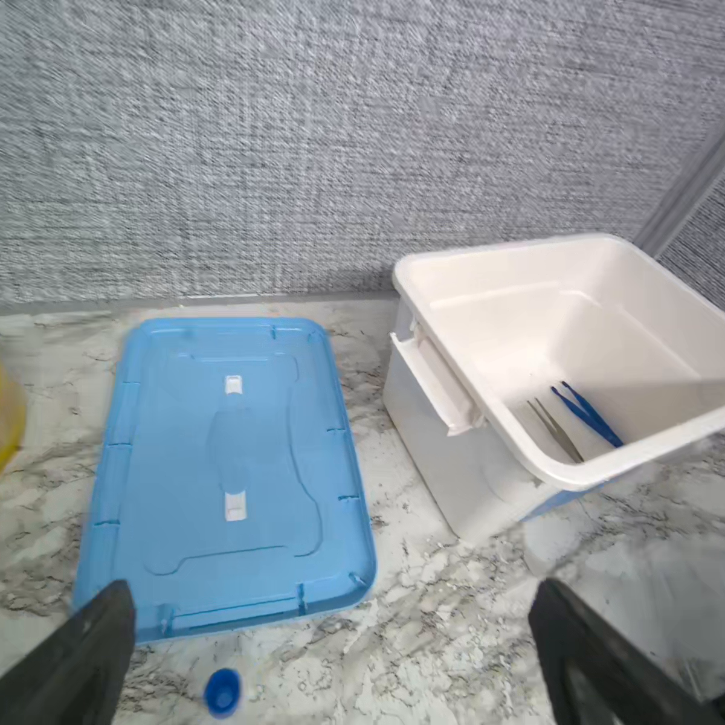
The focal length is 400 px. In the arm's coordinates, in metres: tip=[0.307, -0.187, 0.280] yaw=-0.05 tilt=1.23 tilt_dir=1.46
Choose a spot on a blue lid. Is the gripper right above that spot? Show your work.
Blue lid: at (227, 522)
Where the gripper would land: below the image
Error right in the image ≈ -0.050 m
Error up in the image ≈ 0.135 m
Image right, in the arm's axes = (cos(yaw), sin(yaw)) = (cos(-0.05), sin(-0.05)) = (0.999, -0.050)
Image up, in the arm's axes = (-sin(yaw), cos(yaw)) = (0.050, 0.999)
Move = error right × image right + error up × image up = -0.050 × (0.999, -0.050) + 0.135 × (0.050, 0.999) = (-0.043, 0.137) m
New position = tip + move = (0.307, -0.187) + (-0.043, 0.137) = (0.264, -0.050) m
Length of the move = √((-0.043)² + 0.137²) = 0.144 m
Lined up (within 0.02 m)? 0.144 ≥ 0.02, so no
